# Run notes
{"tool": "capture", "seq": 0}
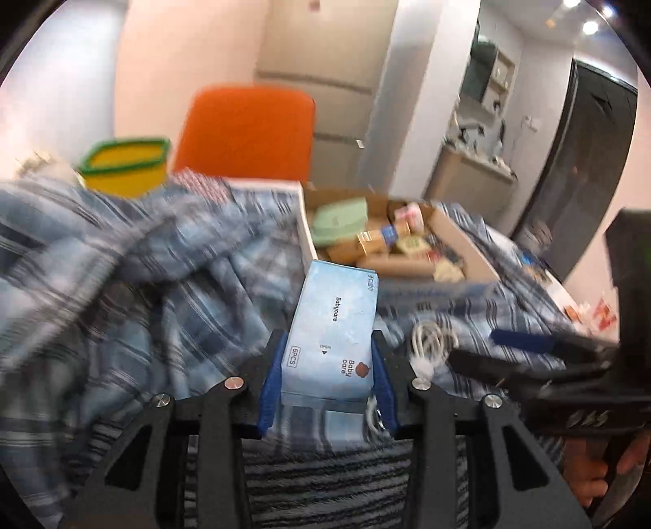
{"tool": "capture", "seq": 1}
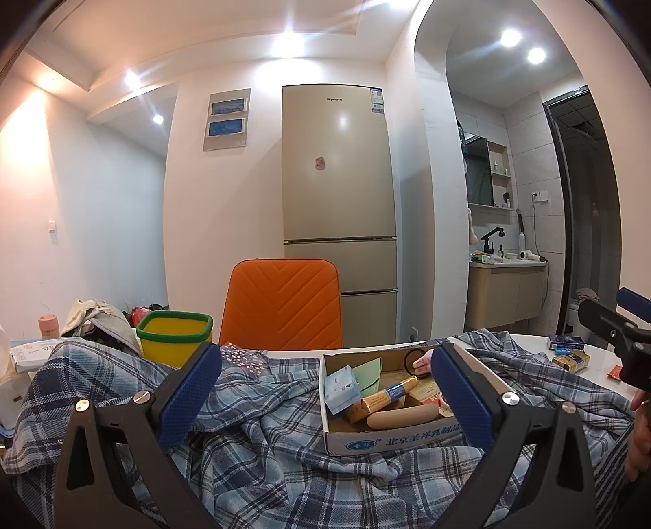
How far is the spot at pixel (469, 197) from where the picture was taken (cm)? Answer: about 159.0 centimeters
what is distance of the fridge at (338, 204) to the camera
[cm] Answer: about 107.9 centimeters
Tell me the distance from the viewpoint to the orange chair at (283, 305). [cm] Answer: about 70.5 centimeters
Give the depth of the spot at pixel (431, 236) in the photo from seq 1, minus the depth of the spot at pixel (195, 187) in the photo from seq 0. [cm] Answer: 95.5 centimeters
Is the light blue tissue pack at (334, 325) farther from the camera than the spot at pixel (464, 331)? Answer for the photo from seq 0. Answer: no
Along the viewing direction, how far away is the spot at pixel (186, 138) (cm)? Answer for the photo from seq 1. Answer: about 142.7 centimeters
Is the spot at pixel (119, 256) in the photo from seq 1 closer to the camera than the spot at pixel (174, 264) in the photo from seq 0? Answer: no
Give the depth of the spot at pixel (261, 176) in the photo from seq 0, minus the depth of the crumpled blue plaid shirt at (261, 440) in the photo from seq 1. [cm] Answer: 37.4 centimeters
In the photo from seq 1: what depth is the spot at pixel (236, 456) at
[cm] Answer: about 19.4 centimeters
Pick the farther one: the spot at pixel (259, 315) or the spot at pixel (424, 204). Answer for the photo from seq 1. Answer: the spot at pixel (424, 204)
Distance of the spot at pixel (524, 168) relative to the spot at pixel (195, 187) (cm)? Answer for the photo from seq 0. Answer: about 215.6 centimeters
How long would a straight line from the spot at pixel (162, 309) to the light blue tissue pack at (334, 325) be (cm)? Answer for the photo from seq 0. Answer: about 13.7 centimeters
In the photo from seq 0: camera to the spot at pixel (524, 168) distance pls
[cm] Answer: about 136.6 centimeters
